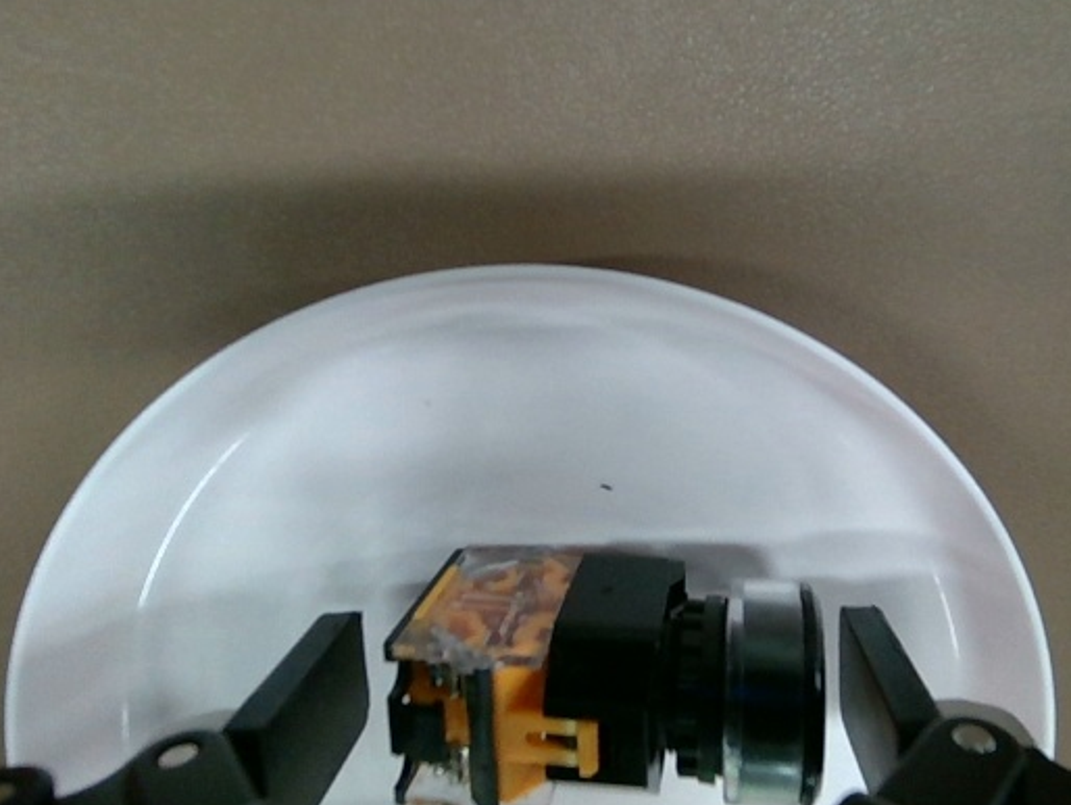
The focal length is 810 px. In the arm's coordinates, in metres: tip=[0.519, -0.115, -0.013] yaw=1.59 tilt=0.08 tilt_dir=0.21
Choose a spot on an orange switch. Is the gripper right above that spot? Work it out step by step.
Orange switch: pixel (590, 670)
Where the gripper would land: (601, 624)
Error right in the image ≈ 0.000 m
Error up in the image ≈ 0.017 m, after correcting for the viewing angle (in raw pixels, the point is below the landing spot)
Image right, in the arm's axes = (cos(yaw), sin(yaw)) = (cos(1.59), sin(1.59)) = (-0.019, 1.000)
Image up, in the arm's axes = (-sin(yaw), cos(yaw)) = (-1.000, -0.019)
Move = error right × image right + error up × image up = 0.000 × (-0.019, 1.000) + 0.017 × (-1.000, -0.019) = (-0.017, 0.000) m
New position = tip + move = (0.519, -0.115) + (-0.017, 0.000) = (0.502, -0.115) m
Length of the move = √((-0.017)² + 0.000²) = 0.017 m
Lined up (within 0.02 m)? 0.017 < 0.02, so yes
